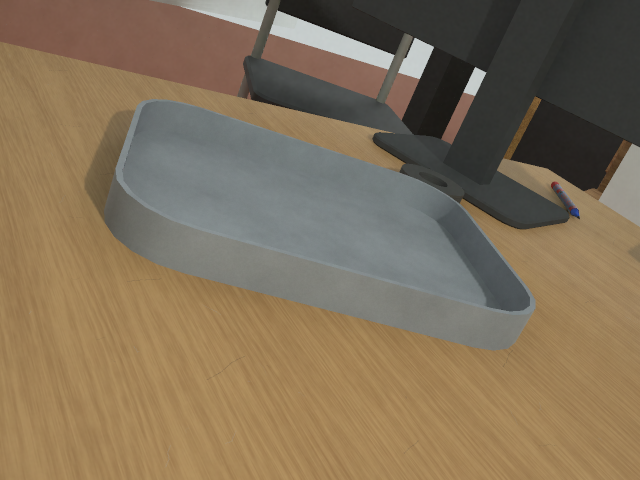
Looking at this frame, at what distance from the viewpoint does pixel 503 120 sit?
2.500 ft

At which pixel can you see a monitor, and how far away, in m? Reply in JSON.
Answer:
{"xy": [520, 67], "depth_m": 0.745}

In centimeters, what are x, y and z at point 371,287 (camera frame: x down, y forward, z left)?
(2.8, 40.4, -3.1)

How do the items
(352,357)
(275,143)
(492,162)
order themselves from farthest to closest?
1. (492,162)
2. (275,143)
3. (352,357)

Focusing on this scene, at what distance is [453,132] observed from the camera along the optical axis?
457.2 centimetres

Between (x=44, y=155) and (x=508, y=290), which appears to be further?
(x=508, y=290)

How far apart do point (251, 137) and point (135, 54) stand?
9.521 ft

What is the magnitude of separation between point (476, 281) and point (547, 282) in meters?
0.11

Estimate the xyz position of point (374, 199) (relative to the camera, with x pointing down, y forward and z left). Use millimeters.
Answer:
(-37, 616, -49)

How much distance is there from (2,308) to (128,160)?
0.676 feet

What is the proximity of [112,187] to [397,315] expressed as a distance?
0.19 metres

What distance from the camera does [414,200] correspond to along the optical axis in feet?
2.08

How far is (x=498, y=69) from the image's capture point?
2.497 feet

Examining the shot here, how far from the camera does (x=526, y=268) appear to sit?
0.61m

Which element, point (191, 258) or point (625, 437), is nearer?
point (191, 258)

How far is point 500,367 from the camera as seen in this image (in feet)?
1.40

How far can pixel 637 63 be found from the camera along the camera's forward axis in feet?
2.28

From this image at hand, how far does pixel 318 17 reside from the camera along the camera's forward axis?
1830 millimetres
